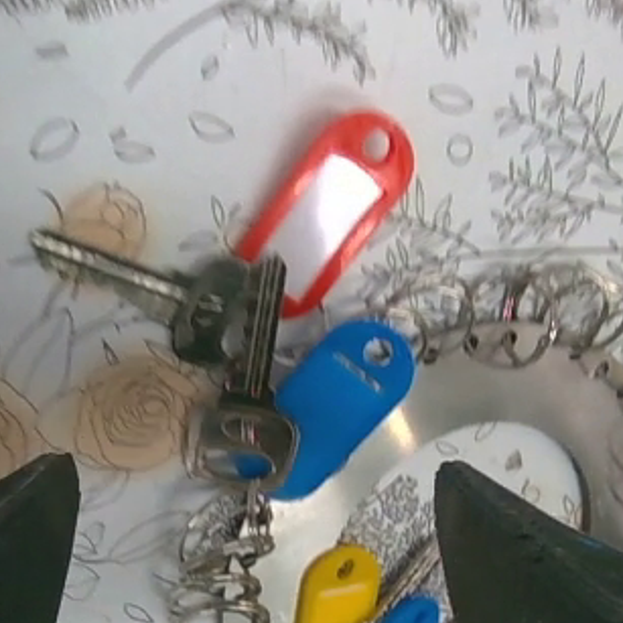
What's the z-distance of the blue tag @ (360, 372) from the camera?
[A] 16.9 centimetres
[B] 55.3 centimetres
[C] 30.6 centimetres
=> [A]
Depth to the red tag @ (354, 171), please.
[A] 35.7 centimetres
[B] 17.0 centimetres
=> [B]
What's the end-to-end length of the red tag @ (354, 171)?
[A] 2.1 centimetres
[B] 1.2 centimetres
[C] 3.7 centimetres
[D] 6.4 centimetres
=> [C]
